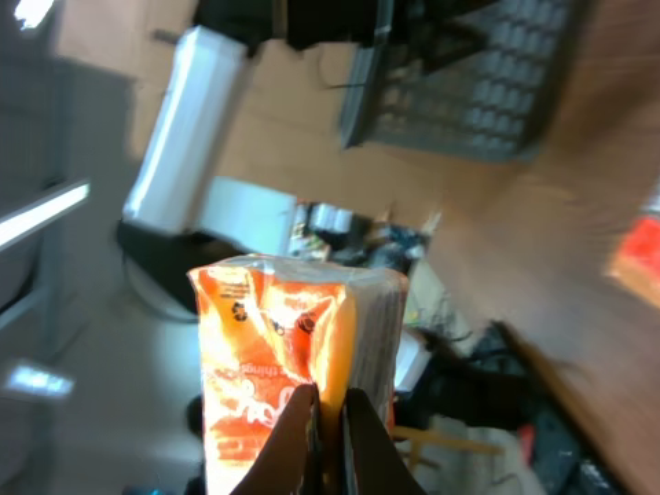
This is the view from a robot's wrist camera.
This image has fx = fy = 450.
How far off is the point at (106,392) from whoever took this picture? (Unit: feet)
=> About 11.0 ft
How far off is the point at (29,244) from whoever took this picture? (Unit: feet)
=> About 9.8 ft
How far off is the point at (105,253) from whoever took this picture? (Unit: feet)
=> About 10.1 ft
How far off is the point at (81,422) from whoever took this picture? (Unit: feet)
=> About 11.1 ft
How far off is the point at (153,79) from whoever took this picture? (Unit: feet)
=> About 2.6 ft
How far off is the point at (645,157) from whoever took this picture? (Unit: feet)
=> About 1.4 ft
